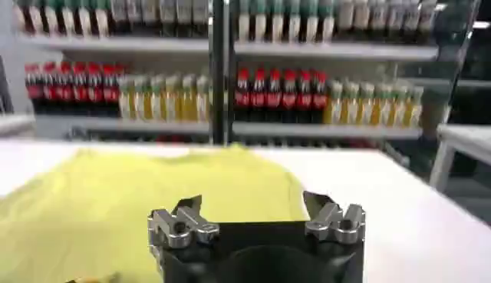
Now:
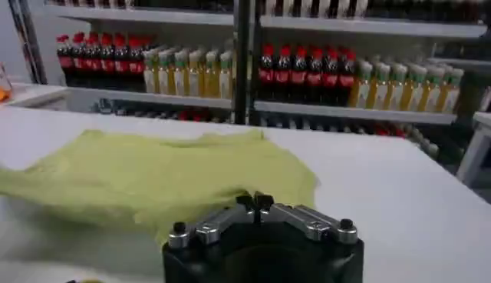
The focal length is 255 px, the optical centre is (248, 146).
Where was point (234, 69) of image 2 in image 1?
[210, 93]
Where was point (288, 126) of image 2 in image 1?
[267, 146]
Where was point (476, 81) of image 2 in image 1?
[434, 98]
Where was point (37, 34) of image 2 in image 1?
[3, 65]
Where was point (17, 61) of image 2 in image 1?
out of view
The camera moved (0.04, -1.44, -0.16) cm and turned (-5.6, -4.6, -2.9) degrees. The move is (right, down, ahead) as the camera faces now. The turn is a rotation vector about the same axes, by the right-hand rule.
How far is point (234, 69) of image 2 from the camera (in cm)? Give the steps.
Match in image 1: (210, 93)
Lens distortion: small
Corrected for the turn = (210, 93) rotated by (5.6, 4.6, 2.9) degrees = (233, 66)
Parallax in y = 66 − 69 = -3 px, too small to triangulate
Estimated depth ≈ 105.6 cm
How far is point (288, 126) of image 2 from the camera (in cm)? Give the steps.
Match in image 1: (267, 146)
Lens distortion: small
Corrected for the turn = (267, 146) rotated by (5.6, 4.6, 2.9) degrees = (289, 122)
Parallax in y = 122 − 126 = -4 px, too small to triangulate
Estimated depth ≈ 131.6 cm
